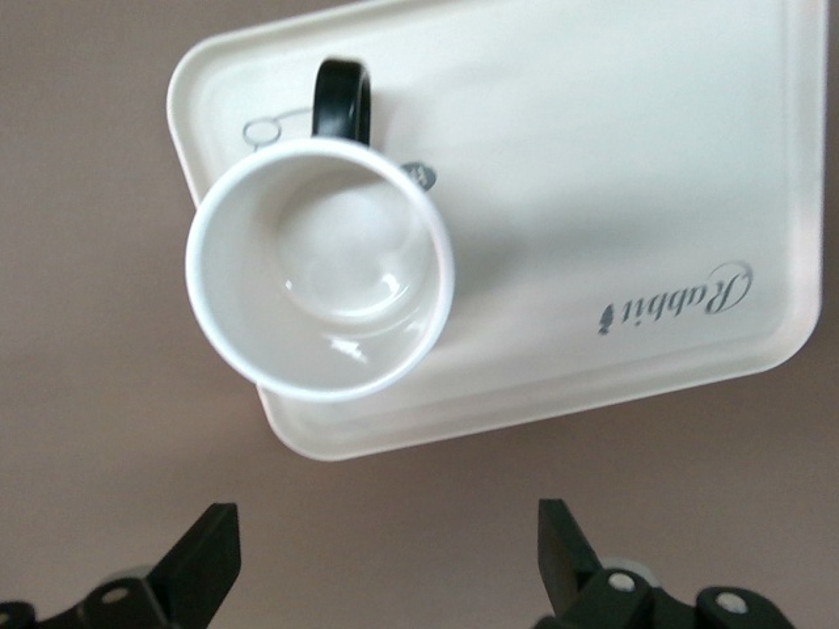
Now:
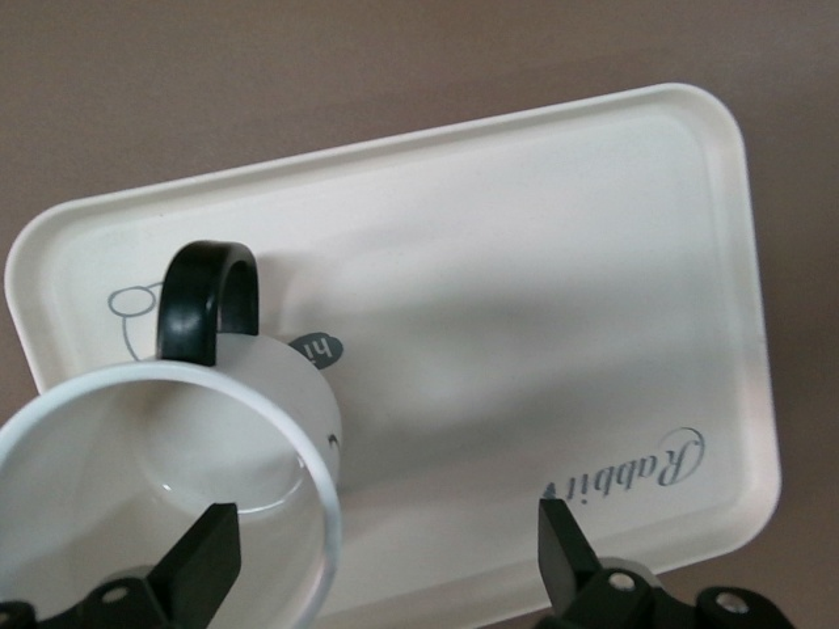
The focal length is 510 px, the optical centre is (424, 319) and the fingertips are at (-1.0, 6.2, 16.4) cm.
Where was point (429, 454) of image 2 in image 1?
[505, 273]
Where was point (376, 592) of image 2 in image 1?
[458, 389]
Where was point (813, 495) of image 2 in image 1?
out of view
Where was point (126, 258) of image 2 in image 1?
[257, 93]
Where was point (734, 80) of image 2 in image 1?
out of view
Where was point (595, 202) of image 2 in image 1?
[671, 40]
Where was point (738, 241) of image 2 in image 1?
[808, 78]
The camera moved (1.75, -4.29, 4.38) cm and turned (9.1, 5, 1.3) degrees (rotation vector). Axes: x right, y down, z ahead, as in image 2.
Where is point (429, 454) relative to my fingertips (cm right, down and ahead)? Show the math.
Same point in image 1: (505, 273)
Lens distortion: small
Without the rotation = (505, 273) rotated by (-9.1, -5, -1.3) degrees = (460, 353)
Shift in y = 353 - 454 = -101 px
Pixels from centre = 353 - 319 = 34 px
Depth = (focal length · move down - pixels from centre · move ahead) / shift = (510 · (-4.29) - 34 · 4.38) / (-101) = (-2187.9 - 148.92) / (-101) = -2336.82 / (-101) = 23.1 cm
Right of the camera = (x - centre x) · depth / focal length = (429 - 424) · 23.1 / 510 = 0.2 cm
Down from the camera = (y - centre y) · depth / focal length = (454 - 319) · 23.1 / 510 = 6.1 cm
From the fingertips = (right, down, depth) - fingertips = (0.2, 6.1, 23.1) - (-1.0, 6.2, 16.4) = (1.2, -0.1, 6.7) cm
Is that point where the fingertips would close? no
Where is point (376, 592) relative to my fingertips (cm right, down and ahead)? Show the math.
Same point in image 1: (458, 389)
Lens distortion: small
Without the rotation = (458, 389) rotated by (-9.1, -5, -1.3) degrees = (416, 474)
Shift in y = 474 - 592 = -118 px
Pixels from centre = 474 - 319 = 155 px
Depth = (focal length · move down - pixels from centre · move ahead) / shift = (510 · (-4.29) - 155 · 4.38) / (-118) = (-2187.9 - 678.9) / (-118) = -2866.8 / (-118) = 24.3 cm
Right of the camera ≈ -2.3 cm
Down from the camera ≈ 13.2 cm
From the fingertips = (right, down, depth) - fingertips = (-2.3, 13.2, 24.3) - (-1.0, 6.2, 16.4) = (-1.3, 7.0, 7.9) cm
Is that point where the fingertips would close? no
